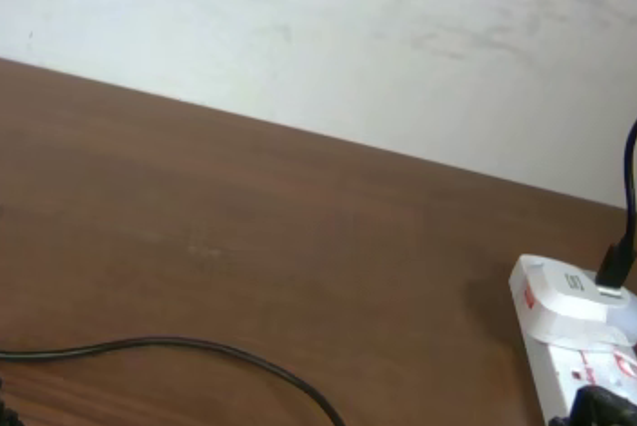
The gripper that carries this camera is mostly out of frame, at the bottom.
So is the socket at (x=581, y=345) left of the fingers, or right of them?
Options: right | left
right

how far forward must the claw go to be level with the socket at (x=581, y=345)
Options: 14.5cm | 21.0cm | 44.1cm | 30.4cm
21.0cm

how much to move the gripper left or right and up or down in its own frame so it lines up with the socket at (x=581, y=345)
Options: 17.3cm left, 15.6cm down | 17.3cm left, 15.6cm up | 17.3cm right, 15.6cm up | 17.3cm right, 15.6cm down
17.3cm right, 15.6cm down

